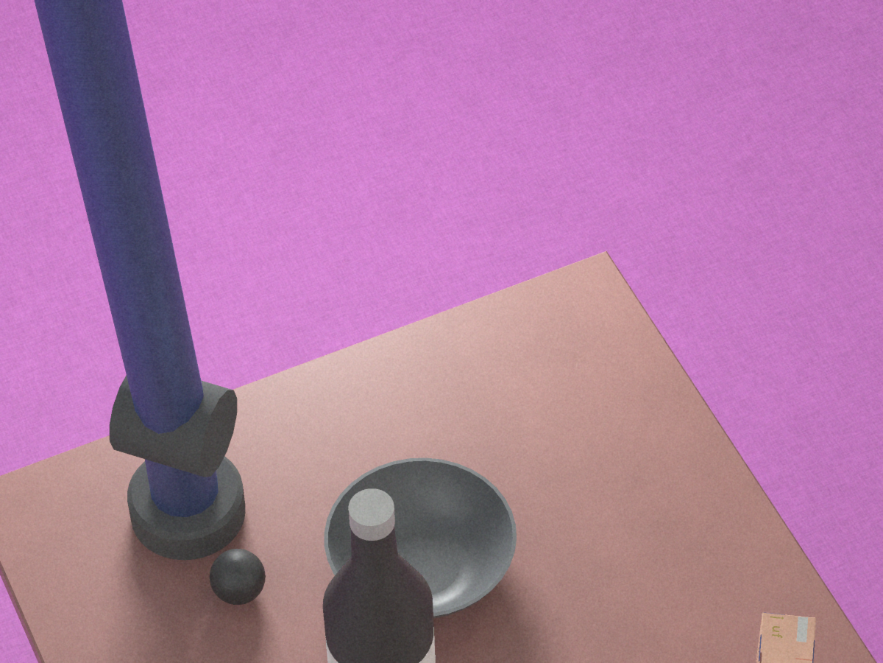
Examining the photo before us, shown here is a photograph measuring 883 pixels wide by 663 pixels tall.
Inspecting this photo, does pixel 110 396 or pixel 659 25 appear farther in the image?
pixel 659 25

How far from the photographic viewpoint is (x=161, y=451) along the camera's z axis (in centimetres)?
208.6

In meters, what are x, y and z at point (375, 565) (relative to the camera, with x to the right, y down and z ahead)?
(-0.044, 0.156, 1.869)

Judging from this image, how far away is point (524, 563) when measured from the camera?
2.174 m

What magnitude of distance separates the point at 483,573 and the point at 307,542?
0.467 ft

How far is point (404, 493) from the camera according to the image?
2.194m

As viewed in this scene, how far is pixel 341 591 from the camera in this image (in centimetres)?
190.3

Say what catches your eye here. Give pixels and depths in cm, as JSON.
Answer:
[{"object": "ball", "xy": [237, 577], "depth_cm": 212.4}, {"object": "bowl", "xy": [436, 527], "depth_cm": 219.1}]

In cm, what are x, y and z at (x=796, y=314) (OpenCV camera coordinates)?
(41.5, -1.9, 327.9)

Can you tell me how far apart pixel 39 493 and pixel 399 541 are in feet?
0.954

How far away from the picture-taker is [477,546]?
2.174m

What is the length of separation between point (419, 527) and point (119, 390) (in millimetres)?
269

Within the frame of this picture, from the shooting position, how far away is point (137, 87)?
70.26 inches

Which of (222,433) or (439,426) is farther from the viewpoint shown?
(439,426)

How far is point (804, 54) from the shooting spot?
354.1 cm

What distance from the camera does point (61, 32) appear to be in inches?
67.25

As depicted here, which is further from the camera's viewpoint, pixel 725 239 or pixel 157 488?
pixel 725 239

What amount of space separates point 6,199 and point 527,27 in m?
0.698
